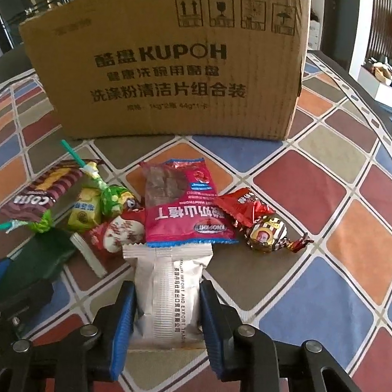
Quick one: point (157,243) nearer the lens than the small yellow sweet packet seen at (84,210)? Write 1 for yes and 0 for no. 1
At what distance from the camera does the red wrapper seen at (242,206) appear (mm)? About 142 mm.
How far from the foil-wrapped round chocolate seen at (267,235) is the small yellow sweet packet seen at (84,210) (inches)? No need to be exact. They're about 5 in apart.
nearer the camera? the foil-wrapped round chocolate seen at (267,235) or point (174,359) Point (174,359), it seems.
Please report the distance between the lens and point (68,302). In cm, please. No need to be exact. Approximately 12 cm.
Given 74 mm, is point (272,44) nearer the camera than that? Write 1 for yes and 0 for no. 0
